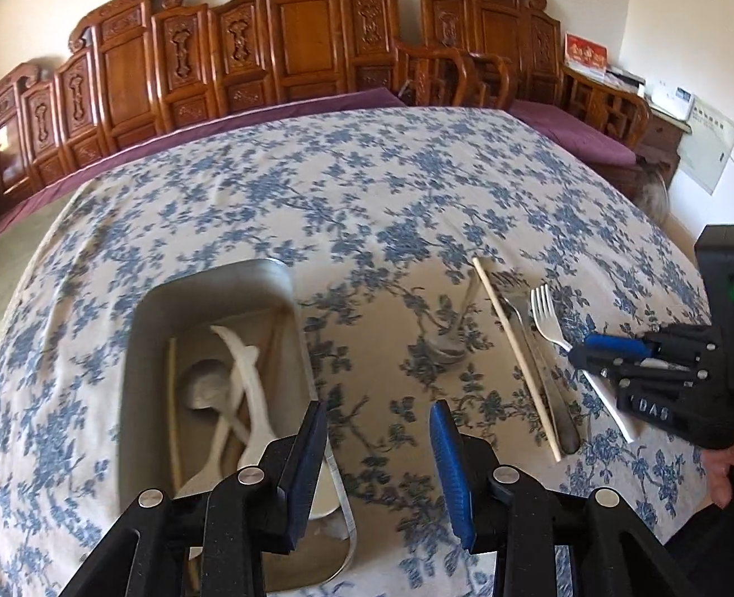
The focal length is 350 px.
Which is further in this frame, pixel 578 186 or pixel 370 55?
pixel 370 55

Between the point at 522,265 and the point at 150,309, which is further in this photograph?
the point at 522,265

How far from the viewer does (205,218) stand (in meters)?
0.370

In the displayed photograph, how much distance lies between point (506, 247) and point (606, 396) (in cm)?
18.0

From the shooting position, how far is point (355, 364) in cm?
24.2

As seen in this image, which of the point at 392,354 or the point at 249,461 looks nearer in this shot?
the point at 249,461

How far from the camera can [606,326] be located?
0.857ft

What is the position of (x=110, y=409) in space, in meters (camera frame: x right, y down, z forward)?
(-0.208, 0.084, 0.210)

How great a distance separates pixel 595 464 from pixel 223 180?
53.4 cm

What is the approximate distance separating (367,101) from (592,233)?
0.950 metres

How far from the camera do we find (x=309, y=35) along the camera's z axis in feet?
3.237

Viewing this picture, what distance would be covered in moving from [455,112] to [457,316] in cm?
58.7

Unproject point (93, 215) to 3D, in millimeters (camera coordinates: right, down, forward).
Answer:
(-450, -146, 424)

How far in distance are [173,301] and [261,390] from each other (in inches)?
4.12

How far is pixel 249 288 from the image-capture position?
254 millimetres

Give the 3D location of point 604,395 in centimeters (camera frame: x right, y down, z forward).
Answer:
(18.2, 7.1, 21.0)

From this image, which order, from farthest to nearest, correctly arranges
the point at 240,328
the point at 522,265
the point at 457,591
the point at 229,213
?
the point at 229,213, the point at 522,265, the point at 240,328, the point at 457,591

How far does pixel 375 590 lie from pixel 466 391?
0.471ft

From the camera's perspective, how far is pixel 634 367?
172 millimetres

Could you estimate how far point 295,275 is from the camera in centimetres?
30.5

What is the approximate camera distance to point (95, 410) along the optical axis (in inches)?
8.18

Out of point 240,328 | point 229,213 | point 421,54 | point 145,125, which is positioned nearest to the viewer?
point 240,328

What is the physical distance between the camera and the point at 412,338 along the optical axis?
0.839 ft
